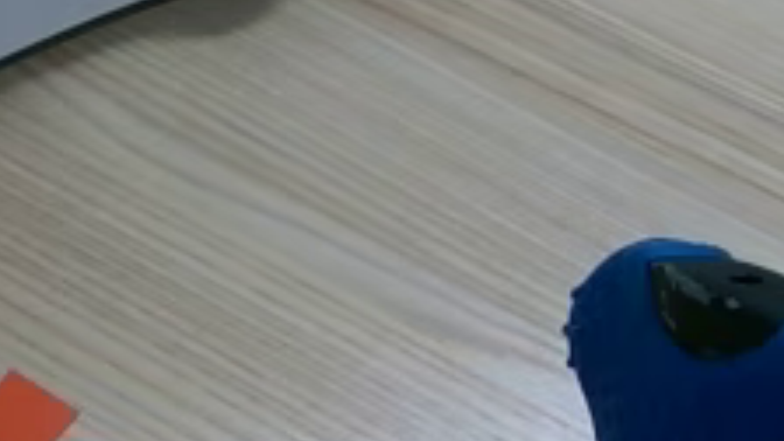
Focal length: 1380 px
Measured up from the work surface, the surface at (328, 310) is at 0 cm.
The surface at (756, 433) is 19 cm above the work surface.
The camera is 28 cm above the work surface.
